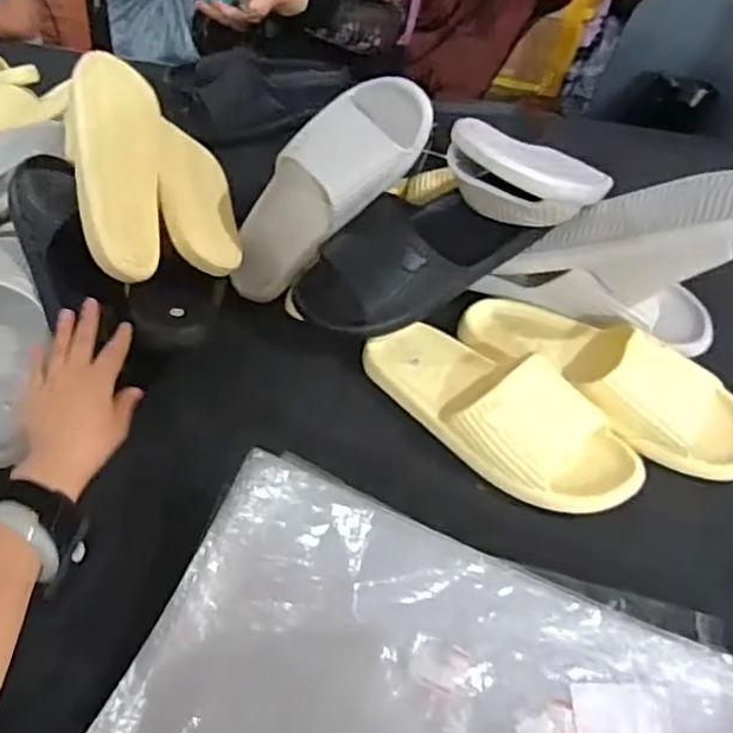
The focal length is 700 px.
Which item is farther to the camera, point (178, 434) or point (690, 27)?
point (690, 27)

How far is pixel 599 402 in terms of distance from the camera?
63.2 centimetres

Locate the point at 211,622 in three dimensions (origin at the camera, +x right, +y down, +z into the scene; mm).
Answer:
(-113, 180, 484)

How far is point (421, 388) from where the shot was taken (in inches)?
26.26

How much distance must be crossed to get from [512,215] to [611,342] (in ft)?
0.49

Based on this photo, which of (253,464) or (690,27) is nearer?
(253,464)

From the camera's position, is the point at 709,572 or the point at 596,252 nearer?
the point at 709,572

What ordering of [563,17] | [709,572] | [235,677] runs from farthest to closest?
1. [563,17]
2. [709,572]
3. [235,677]

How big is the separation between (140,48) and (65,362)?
226.6cm

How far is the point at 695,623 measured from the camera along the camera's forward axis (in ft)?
1.80

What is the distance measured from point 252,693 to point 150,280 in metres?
0.39

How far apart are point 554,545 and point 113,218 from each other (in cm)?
47.5

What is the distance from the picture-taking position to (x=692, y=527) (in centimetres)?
60.5

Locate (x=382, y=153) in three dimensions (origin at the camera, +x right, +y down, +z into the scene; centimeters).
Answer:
(0.9, -19.8, 65.1)

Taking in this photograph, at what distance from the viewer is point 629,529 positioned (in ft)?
1.99

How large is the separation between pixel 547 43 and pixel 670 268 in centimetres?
172.7

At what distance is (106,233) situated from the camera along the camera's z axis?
1.979 ft

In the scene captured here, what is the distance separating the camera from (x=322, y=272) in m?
0.68

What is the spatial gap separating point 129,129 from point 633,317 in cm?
52.4

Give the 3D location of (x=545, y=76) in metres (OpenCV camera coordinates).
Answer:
(0.504, -0.864, 2.168)

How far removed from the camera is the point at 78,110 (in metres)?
0.63

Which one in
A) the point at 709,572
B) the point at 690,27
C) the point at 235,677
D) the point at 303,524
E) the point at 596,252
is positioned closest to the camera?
the point at 235,677

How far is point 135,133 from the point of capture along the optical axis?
67.9 centimetres
